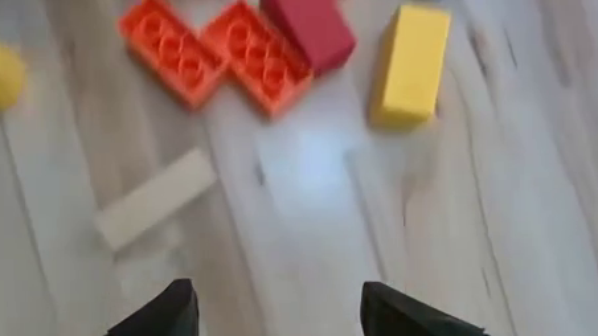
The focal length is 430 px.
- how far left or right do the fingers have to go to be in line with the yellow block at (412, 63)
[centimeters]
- 8 cm to the right
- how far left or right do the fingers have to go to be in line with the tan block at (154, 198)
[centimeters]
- 6 cm to the left
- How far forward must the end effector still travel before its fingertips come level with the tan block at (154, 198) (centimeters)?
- approximately 15 cm
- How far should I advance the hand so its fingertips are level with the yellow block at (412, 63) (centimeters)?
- approximately 16 cm
